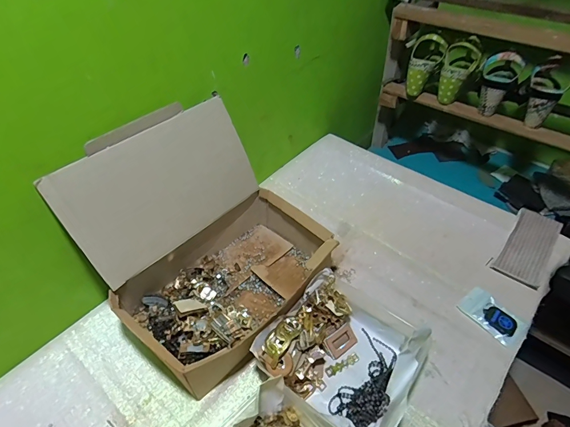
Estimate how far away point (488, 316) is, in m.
0.615
